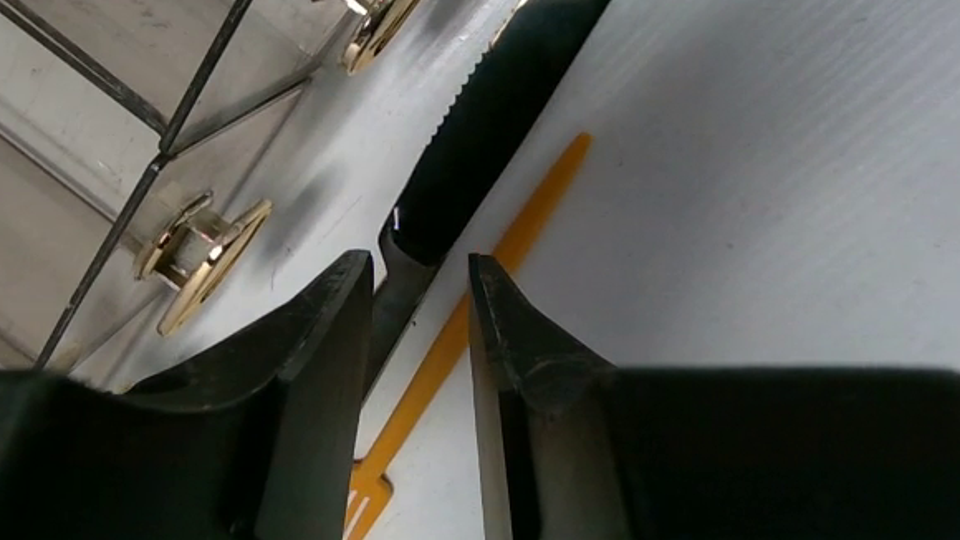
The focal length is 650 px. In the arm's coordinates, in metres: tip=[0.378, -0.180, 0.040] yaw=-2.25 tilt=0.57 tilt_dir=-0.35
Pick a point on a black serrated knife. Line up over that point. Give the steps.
Black serrated knife: at (499, 105)
Where the gripper would land: (440, 227)
Gap right in the picture ≈ 0.014 m
Gap up in the picture ≈ 0.033 m
Picture right, in the arm's axes = (cos(yaw), sin(yaw)) = (cos(-2.25), sin(-2.25)) = (-0.628, -0.778)
Picture up, in the arm's axes = (-sin(yaw), cos(yaw)) = (0.778, -0.628)
Move = gap right · picture right + gap up · picture up = 0.014 · (-0.628, -0.778) + 0.033 · (0.778, -0.628) = (0.017, -0.032) m
Target = tip + move = (0.378, -0.180) + (0.017, -0.032) = (0.395, -0.212) m
Length of the move = √(0.017² + (-0.032)²) = 0.036 m
Lined up before the move (within 0.02 m)? 0.036 ≥ 0.02, so no
